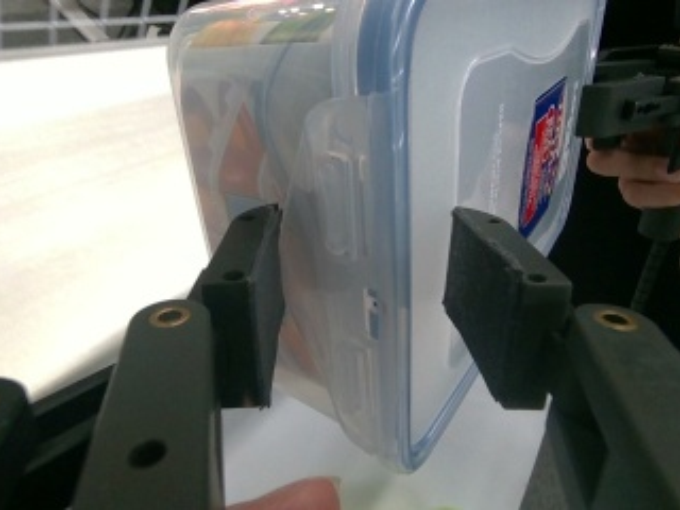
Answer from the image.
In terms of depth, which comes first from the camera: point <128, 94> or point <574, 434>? point <574, 434>
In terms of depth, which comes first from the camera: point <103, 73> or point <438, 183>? point <438, 183>
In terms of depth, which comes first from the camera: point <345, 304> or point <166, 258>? point <345, 304>
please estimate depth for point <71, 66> approximately 20.6 in
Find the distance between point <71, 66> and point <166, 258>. approximately 11.3 in
